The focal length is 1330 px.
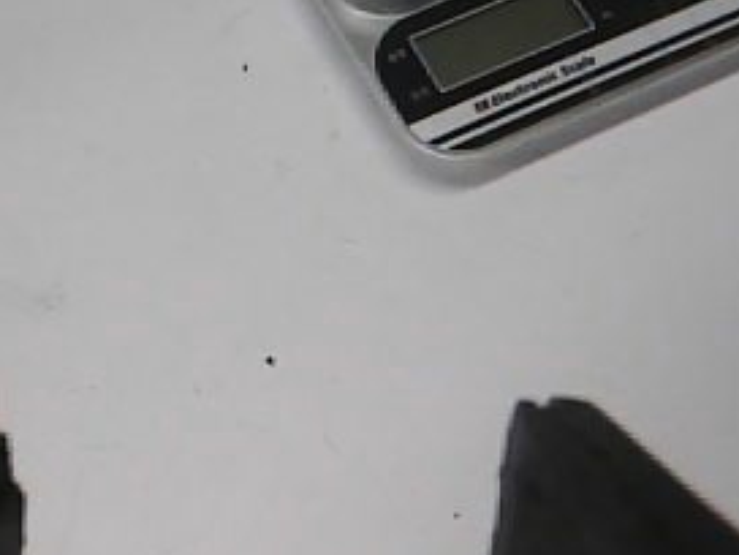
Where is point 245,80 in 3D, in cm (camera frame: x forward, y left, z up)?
(40.9, 3.8, 6.1)

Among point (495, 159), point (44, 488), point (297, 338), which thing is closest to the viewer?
point (44, 488)

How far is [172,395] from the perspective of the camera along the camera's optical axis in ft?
1.206

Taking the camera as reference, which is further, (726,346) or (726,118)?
(726,118)

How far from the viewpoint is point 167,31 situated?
16.26 inches

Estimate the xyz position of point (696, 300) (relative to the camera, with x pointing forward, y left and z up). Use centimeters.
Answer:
(39.5, -9.4, -0.6)

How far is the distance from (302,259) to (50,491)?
0.096 m

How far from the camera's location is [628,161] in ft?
1.346

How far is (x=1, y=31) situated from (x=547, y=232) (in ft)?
0.589

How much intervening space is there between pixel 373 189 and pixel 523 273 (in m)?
0.050

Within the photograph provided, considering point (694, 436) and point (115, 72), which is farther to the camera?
point (115, 72)

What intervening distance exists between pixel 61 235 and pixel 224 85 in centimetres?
6.9

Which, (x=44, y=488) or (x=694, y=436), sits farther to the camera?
(x=694, y=436)

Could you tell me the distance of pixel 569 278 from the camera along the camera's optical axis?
393mm

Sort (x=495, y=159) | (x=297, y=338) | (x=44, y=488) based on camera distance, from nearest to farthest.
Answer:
(x=44, y=488), (x=297, y=338), (x=495, y=159)

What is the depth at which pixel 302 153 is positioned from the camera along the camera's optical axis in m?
0.401

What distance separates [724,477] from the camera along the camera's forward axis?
1.229 feet

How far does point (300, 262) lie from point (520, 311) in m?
0.065

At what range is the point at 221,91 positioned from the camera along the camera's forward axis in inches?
15.99

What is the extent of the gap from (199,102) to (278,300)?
0.228 ft

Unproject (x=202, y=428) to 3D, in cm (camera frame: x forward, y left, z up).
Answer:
(36.5, 4.6, -4.1)

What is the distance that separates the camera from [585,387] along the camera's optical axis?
38.1 cm

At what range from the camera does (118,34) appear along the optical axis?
1.348ft
